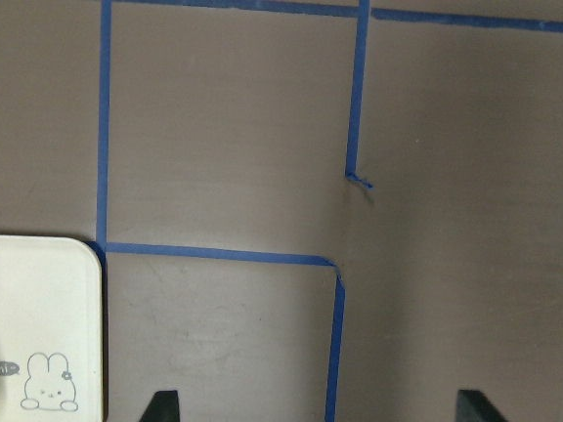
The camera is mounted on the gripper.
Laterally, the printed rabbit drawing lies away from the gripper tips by 26 cm to the left.
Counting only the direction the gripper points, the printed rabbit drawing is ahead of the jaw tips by 29 cm.
